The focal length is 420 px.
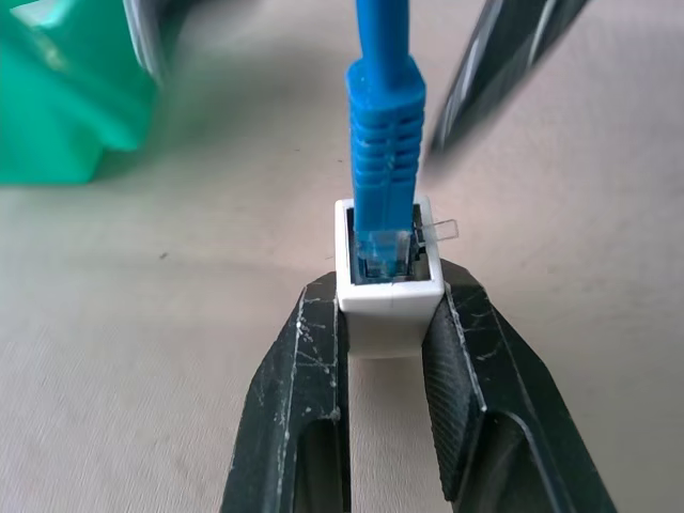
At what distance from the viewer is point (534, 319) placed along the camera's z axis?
10.1 centimetres

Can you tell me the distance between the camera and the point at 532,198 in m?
0.128

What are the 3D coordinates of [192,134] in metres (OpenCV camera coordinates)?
(-0.050, -0.042, 0.141)

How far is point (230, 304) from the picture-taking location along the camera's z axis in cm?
10.6

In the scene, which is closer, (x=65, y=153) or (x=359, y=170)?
(x=359, y=170)

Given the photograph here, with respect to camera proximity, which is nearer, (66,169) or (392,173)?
(392,173)

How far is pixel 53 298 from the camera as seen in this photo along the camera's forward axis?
0.107 metres

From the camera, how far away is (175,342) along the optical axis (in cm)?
10.1

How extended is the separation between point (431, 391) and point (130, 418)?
0.066 m

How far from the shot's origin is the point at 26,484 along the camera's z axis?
0.281 ft

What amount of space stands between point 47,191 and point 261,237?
0.225 ft

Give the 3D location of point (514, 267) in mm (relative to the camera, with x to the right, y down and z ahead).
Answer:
(46, 3, 112)

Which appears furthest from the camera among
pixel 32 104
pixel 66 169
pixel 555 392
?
pixel 66 169

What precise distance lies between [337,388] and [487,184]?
0.306 feet

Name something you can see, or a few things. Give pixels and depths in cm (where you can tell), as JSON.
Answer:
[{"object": "white coupler", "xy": [387, 304], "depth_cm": 7.5}, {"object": "blue cable", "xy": [383, 150]}]

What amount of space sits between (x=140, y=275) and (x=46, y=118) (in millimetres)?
48

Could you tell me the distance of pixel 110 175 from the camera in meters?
0.130

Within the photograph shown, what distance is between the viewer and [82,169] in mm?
126
